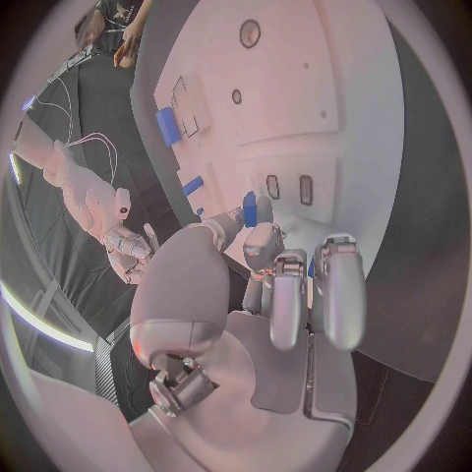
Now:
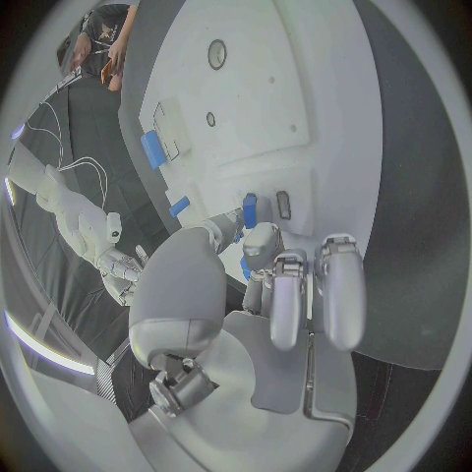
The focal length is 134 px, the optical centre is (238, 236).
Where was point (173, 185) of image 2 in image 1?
[187, 164]
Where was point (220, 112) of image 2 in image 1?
[248, 90]
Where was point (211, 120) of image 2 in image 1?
[237, 97]
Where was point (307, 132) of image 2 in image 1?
[336, 120]
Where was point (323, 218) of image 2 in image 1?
[343, 208]
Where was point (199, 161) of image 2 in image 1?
[218, 140]
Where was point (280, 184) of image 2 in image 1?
[304, 168]
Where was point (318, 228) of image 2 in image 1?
[337, 217]
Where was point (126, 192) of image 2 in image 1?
[134, 172]
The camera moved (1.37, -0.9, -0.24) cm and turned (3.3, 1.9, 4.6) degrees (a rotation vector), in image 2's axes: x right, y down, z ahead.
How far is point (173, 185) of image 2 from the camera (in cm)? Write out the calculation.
In image 1: (187, 164)
Lens distortion: too large to triangulate
Estimated depth ≈ 26.9 cm
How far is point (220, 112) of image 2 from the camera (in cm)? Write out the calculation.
In image 1: (248, 90)
Lens distortion: too large to triangulate
Estimated depth ≈ 10.2 cm
